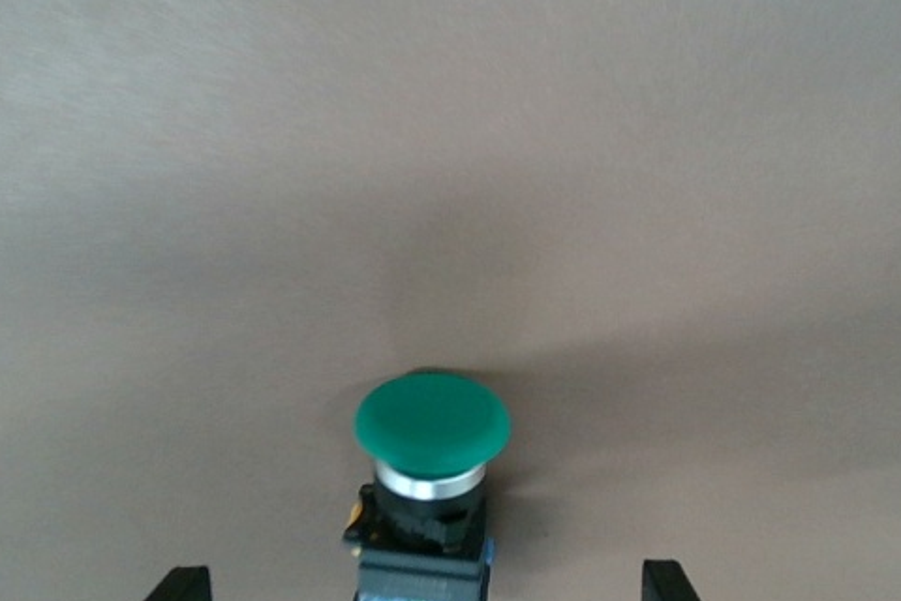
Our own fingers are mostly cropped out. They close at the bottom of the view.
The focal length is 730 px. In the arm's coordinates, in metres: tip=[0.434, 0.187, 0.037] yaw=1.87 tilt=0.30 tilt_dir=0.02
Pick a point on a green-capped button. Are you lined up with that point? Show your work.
Green-capped button: pixel (430, 423)
Going straight down, the gripper lands at: (441, 529)
Offset right in the picture ≈ -0.002 m
Offset up in the picture ≈ 0.026 m
Picture right, in the arm's axes = (cos(yaw), sin(yaw)) = (cos(1.87), sin(1.87)) = (-0.295, 0.956)
Picture up, in the arm's axes = (-sin(yaw), cos(yaw)) = (-0.956, -0.295)
Move = offset right × picture right + offset up × picture up = -0.002 × (-0.295, 0.956) + 0.026 × (-0.956, -0.295) = (-0.024, -0.010) m
Goal = tip + move = (0.434, 0.187) + (-0.024, -0.010) = (0.410, 0.177) m
Distance to move = √((-0.024)² + (-0.010)²) = 0.026 m
Lined up (within 0.02 m)? 0.026 ≥ 0.02, so no
